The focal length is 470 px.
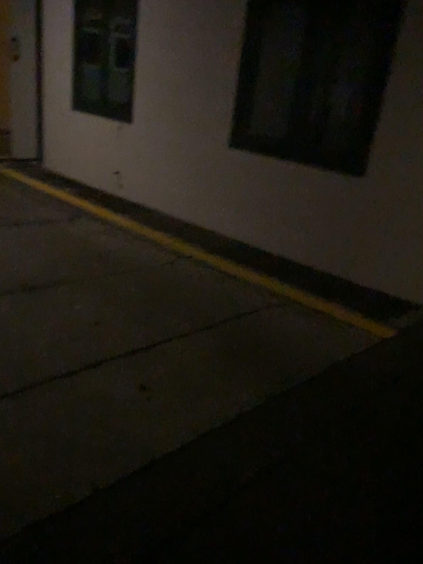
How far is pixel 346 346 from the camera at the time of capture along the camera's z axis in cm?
296

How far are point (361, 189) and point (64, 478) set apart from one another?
312 cm

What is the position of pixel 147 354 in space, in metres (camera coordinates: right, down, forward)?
(-0.35, 0.44, 2.61)

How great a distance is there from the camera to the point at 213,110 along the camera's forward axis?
476cm

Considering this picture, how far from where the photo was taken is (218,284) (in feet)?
12.5

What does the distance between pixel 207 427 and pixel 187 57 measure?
4048 millimetres

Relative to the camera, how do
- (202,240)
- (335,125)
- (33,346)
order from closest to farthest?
(33,346) → (335,125) → (202,240)

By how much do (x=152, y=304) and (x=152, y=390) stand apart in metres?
1.08

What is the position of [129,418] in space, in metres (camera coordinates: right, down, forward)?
(-0.35, 0.62, 2.05)

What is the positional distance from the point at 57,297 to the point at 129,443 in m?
1.64

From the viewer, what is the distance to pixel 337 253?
4.11 m

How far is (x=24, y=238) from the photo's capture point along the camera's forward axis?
443 centimetres

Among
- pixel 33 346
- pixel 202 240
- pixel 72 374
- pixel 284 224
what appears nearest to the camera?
pixel 72 374

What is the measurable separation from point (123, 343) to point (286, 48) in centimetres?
303

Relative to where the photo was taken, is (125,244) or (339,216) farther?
(125,244)

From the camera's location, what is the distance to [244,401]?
7.48 feet

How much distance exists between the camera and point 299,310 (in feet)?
11.2

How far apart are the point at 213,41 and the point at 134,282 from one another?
8.64ft

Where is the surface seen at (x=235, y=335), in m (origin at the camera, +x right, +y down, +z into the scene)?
(0.16, 0.37, 2.96)

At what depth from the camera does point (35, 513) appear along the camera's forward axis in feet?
5.07

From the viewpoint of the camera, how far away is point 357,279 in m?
4.02

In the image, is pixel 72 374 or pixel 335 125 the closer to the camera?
pixel 72 374
